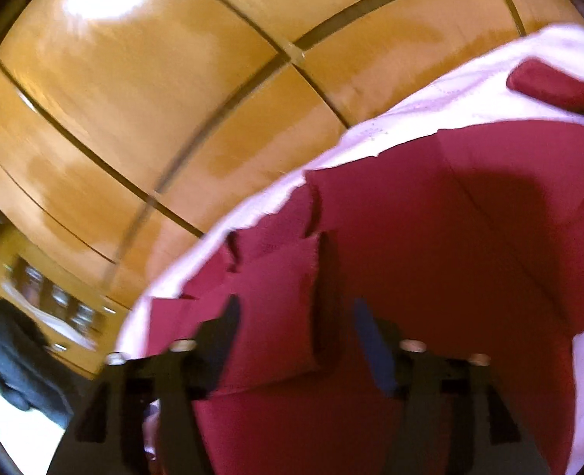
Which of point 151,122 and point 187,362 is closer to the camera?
point 187,362

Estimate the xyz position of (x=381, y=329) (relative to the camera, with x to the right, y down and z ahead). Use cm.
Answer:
(3.5, 3.6, 8.3)

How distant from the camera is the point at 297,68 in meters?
0.276

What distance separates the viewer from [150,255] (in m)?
0.584

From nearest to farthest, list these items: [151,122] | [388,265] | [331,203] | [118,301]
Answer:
1. [388,265]
2. [331,203]
3. [151,122]
4. [118,301]

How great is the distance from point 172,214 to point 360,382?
49.7 centimetres

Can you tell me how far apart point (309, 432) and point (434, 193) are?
0.163 metres

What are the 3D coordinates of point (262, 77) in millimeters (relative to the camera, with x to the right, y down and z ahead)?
(-44, -230, 286)

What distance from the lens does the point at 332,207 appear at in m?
0.191

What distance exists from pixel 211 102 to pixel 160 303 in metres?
0.311

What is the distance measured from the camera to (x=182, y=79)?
27.8 centimetres

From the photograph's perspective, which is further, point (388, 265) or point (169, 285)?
point (169, 285)

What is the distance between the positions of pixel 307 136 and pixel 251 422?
1.220ft

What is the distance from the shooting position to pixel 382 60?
10.05 inches

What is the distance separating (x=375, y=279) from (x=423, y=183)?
0.074 m

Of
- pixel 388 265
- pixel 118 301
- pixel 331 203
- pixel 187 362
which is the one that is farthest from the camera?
pixel 118 301

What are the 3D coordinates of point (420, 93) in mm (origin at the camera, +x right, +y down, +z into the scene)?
(143, -162, 204)

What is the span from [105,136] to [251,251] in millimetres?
391

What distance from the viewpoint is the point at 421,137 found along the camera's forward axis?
0.162 metres

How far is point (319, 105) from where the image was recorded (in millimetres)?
318

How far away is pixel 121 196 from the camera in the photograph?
1.433 feet

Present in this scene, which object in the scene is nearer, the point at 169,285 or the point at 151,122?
the point at 151,122

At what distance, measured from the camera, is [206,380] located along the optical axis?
0.064 m
